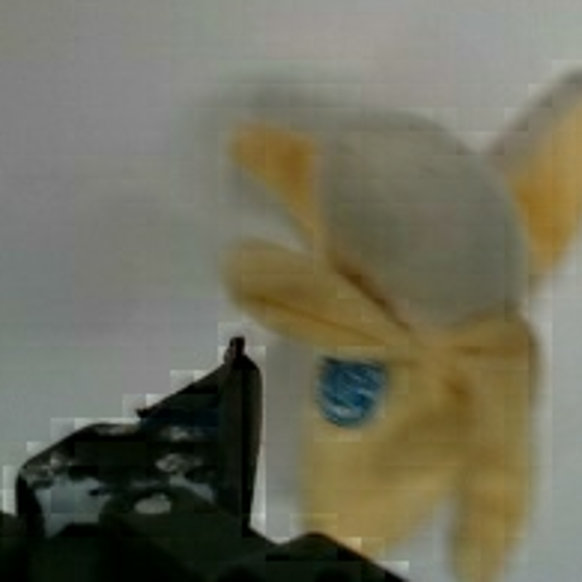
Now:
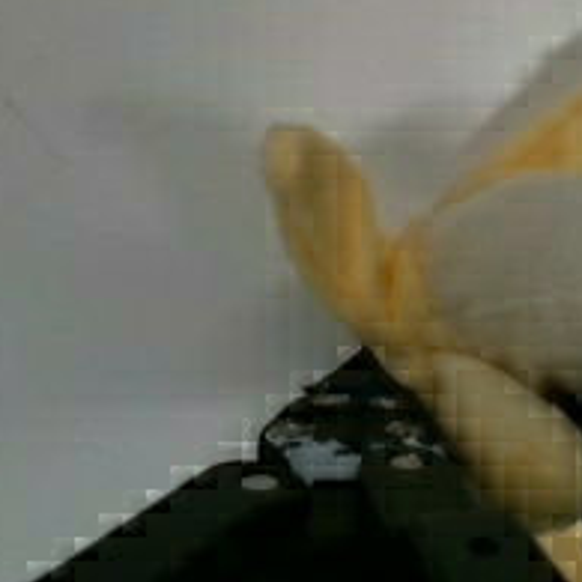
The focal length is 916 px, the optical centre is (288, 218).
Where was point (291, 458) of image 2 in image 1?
on the gripper
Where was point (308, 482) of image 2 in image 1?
on the gripper
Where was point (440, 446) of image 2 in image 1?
on the gripper
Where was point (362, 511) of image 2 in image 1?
on the gripper
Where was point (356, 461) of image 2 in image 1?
on the gripper
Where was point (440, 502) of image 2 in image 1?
on the gripper
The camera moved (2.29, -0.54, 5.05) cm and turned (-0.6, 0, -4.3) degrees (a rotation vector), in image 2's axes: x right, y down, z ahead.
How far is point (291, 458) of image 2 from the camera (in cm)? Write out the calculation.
In image 1: it moves with the camera, so can't triangulate
Depth ≈ 12.0 cm
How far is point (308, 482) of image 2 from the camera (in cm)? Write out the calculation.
In image 1: it moves with the camera, so can't triangulate
Depth ≈ 11.4 cm
